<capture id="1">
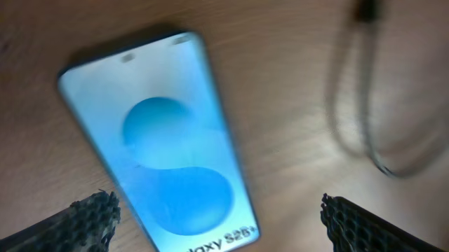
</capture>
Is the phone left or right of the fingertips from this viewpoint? left
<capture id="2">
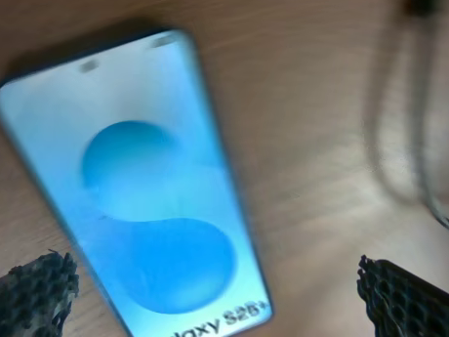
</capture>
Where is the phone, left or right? left
